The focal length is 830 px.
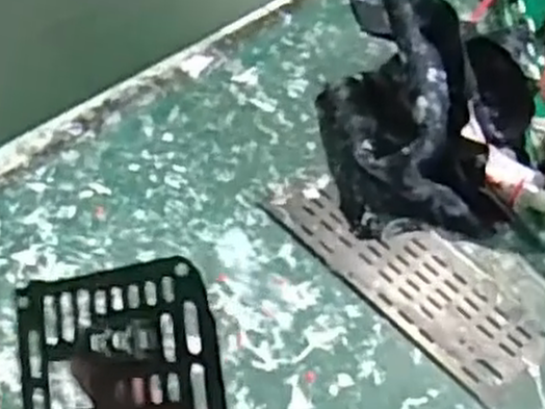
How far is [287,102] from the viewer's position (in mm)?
488

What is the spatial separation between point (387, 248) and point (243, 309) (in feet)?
0.273

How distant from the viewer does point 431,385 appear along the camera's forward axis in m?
0.398

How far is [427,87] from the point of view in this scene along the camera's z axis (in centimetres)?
42.3

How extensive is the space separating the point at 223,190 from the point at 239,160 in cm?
2.2

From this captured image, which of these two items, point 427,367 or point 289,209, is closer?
point 427,367

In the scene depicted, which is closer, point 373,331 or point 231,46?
point 373,331

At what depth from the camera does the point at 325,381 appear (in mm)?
395

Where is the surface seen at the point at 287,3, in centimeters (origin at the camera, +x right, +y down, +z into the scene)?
(1.0, -13.0, 53.4)

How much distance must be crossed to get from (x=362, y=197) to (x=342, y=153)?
32 mm

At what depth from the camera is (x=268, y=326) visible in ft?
1.334

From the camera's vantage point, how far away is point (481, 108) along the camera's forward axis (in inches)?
18.89

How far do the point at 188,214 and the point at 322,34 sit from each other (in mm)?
160

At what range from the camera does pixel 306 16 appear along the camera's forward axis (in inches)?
20.85

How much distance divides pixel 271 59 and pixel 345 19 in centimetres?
6.2

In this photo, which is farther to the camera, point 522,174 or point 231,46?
point 231,46

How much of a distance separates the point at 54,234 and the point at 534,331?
0.807 feet

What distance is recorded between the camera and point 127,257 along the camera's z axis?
41.8 cm

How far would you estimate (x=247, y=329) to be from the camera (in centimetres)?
40.4

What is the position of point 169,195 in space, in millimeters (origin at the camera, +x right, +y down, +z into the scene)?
(-55, -5, 443)

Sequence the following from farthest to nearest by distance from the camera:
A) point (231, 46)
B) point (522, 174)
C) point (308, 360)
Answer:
1. point (231, 46)
2. point (522, 174)
3. point (308, 360)

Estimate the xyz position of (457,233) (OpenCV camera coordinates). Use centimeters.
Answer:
(9.9, 1.6, 44.9)

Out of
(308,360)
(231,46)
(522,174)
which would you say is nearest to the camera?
(308,360)
